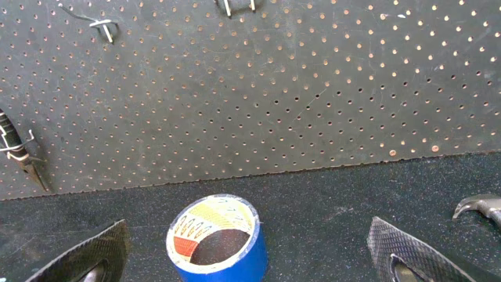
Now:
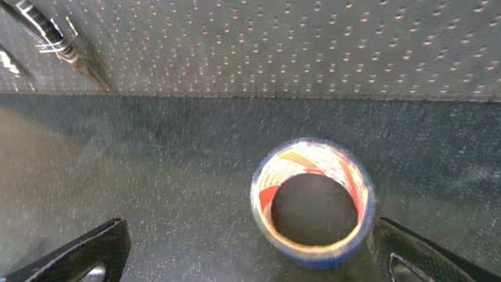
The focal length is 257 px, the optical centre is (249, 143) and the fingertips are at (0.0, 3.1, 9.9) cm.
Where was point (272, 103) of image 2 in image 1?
[197, 185]
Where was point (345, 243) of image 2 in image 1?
[238, 254]
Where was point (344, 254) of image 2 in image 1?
[237, 262]
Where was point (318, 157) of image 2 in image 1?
[224, 207]
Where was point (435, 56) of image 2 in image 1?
[299, 138]
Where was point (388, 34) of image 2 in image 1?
[265, 125]
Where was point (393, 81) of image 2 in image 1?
[279, 158]
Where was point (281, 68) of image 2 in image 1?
[201, 156]
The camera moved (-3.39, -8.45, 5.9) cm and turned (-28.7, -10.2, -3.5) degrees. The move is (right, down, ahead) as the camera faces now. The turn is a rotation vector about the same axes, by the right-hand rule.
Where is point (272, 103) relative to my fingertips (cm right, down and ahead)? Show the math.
In image 1: (197, 185)
Lens distortion: small
Corrected for the turn = (197, 185) rotated by (28.7, 10.2, 3.5) degrees = (245, 51)
Parallax in y = 51 - 103 = -52 px
Pixels from centre = 51 - 143 = -92 px
Depth = (focal length × move down - pixels from centre × move ahead) / parallax = (257 × (-8.45) - (-92) × 5.9) / (-52) = (-2171.65 - (-542.8)) / (-52) = -1628.85 / (-52) = 31.3 cm
Right of the camera = (x - centre x) × depth / focal length = (272 - 249) × 31.3 / 257 = 2.8 cm
Down from the camera = (y - centre y) × depth / focal length = (103 - 143) × 31.3 / 257 = -4.9 cm
From the fingertips = (right, down, depth) - fingertips = (2.8, -4.9, 31.3) - (0.0, 3.1, 9.9) = (2.8, -8.0, 21.4) cm
Would closing now pinch that exact spot? no
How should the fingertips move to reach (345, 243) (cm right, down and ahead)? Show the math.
In image 1: (238, 254)
Lens distortion: small
Corrected for the turn = (238, 254) rotated by (28.7, 10.2, 3.5) degrees = (281, 120)
Parallax in y = 120 - 243 = -123 px
Pixels from centre = 120 - 143 = -23 px
Depth = (focal length × move down - pixels from centre × move ahead) / parallax = (257 × (-8.45) - (-23) × 5.9) / (-123) = (-2171.65 - (-135.7)) / (-123) = -2035.95 / (-123) = 16.6 cm
Right of the camera = (x - centre x) × depth / focal length = (345 - 249) × 16.6 / 257 = 6.2 cm
Down from the camera = (y - centre y) × depth / focal length = (243 - 143) × 16.6 / 257 = 6.5 cm
From the fingertips = (right, down, depth) - fingertips = (6.2, 6.5, 16.6) - (0.0, 3.1, 9.9) = (6.2, 3.4, 6.7) cm
Would closing now pinch that exact spot? no
